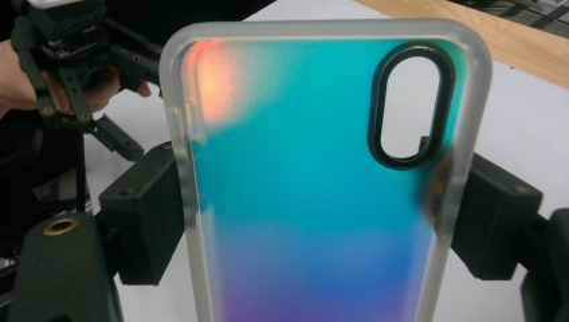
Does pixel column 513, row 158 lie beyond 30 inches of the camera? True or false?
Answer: false
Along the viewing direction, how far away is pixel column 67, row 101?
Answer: 0.232 meters
